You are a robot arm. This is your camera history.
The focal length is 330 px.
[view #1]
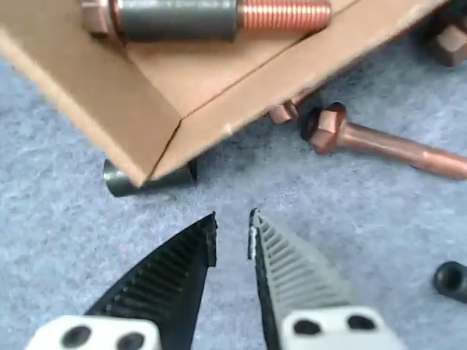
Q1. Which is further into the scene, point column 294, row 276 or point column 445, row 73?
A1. It would be point column 445, row 73.

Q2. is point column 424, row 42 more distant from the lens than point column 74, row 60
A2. Yes

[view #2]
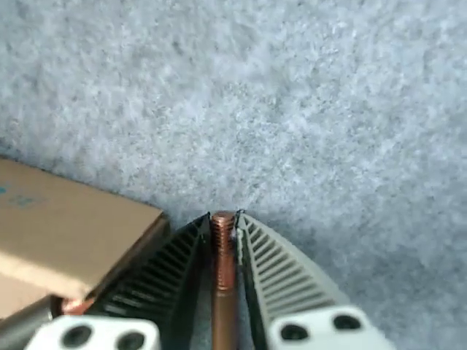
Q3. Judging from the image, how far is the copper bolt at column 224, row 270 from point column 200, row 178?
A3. Estimated: 3.5 cm.

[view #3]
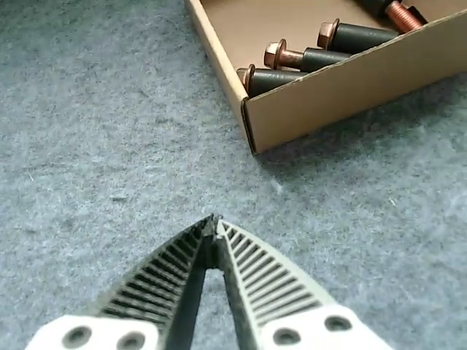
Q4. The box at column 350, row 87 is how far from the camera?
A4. 16.5 cm from the camera.

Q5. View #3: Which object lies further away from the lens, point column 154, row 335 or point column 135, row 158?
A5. Point column 135, row 158 is more distant.

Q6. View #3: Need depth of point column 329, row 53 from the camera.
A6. I'd estimate 18.9 cm.

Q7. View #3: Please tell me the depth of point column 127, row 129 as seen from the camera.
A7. About 21.5 cm from the camera.

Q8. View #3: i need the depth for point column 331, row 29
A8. Roughly 19.3 cm.

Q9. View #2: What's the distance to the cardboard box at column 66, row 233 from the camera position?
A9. The cardboard box at column 66, row 233 sits about 9.6 cm away.

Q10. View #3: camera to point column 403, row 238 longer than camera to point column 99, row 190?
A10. No

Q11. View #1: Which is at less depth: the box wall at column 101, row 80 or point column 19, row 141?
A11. The box wall at column 101, row 80 is in front.

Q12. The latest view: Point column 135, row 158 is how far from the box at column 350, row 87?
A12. Somewhere around 13.0 cm.

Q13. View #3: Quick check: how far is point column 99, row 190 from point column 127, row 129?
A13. I get 4.3 cm.

